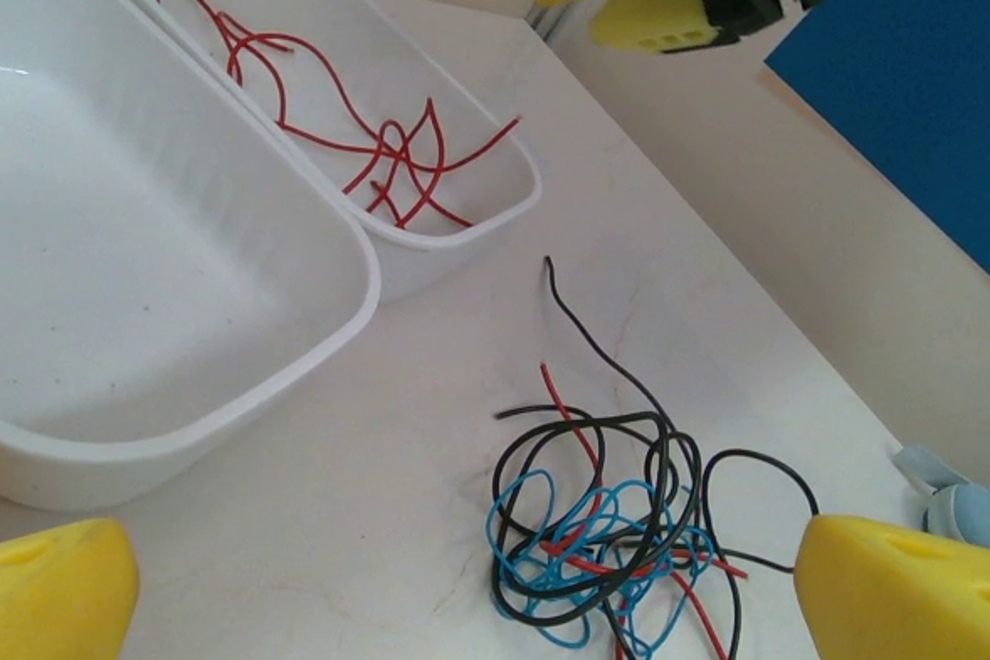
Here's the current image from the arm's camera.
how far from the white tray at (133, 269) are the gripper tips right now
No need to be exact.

About 25 centimetres.

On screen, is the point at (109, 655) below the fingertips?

Yes.

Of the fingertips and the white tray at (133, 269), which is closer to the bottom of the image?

The fingertips.

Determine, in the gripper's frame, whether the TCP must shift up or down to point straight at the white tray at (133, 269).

Down.

